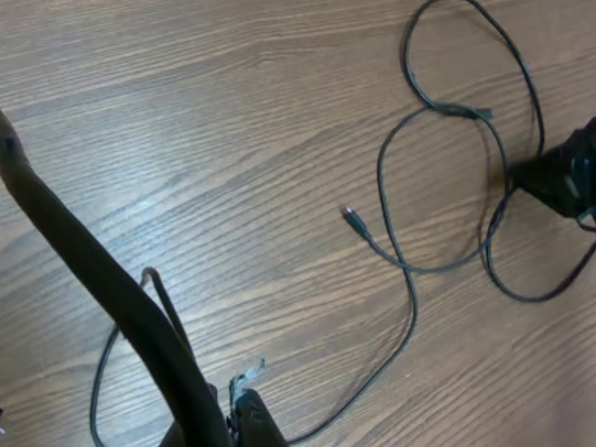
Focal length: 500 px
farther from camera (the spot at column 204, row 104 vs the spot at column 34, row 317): the spot at column 204, row 104
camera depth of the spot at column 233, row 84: 47.7 centimeters
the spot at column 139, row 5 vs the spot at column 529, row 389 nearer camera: the spot at column 139, row 5
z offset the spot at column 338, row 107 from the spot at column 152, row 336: 45.0 centimeters
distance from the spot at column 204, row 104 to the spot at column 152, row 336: 41.5 centimeters
